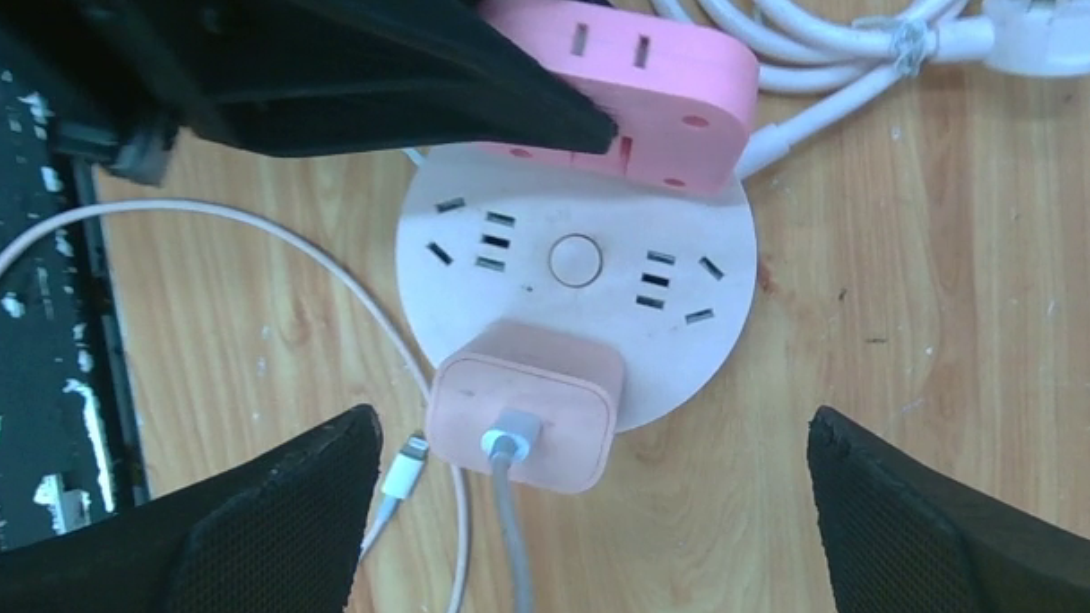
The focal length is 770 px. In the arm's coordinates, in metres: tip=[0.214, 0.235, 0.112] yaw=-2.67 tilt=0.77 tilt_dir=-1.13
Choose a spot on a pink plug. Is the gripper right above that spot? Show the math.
Pink plug: pixel (524, 404)
Where the gripper would land: (593, 400)
Offset right in the picture: about -0.015 m
Offset up in the picture: about -0.001 m
Picture right, in the arm's axes = (cos(yaw), sin(yaw)) = (cos(-2.67), sin(-2.67)) = (-0.891, -0.454)
Picture up, in the arm's axes = (-sin(yaw), cos(yaw)) = (0.454, -0.891)
Move = offset right * picture right + offset up * picture up = -0.015 * (-0.891, -0.454) + (-0.001) * (0.454, -0.891) = (0.013, 0.008) m
New position = tip + move = (0.214, 0.235) + (0.013, 0.008) = (0.227, 0.243) m
Distance to move = sqrt(0.013^2 + 0.008^2) = 0.015 m
Lined up (within 0.02 m)? 0.015 < 0.02, so yes
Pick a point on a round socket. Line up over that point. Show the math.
Round socket: pixel (587, 318)
Where the gripper would land: (593, 400)
Offset right in the picture: about -0.002 m
Offset up in the picture: about 0.013 m
Picture right, in the arm's axes = (cos(yaw), sin(yaw)) = (cos(-2.67), sin(-2.67)) = (-0.891, -0.454)
Picture up, in the arm's axes = (-sin(yaw), cos(yaw)) = (0.454, -0.891)
Move = offset right * picture right + offset up * picture up = -0.002 * (-0.891, -0.454) + 0.013 * (0.454, -0.891) = (0.008, -0.011) m
New position = tip + move = (0.214, 0.235) + (0.008, -0.011) = (0.222, 0.224) m
Distance to move = sqrt(0.008^2 + (-0.011)^2) = 0.014 m
Lined up to begin with (within 0.02 m)? 0.014 < 0.02, so yes
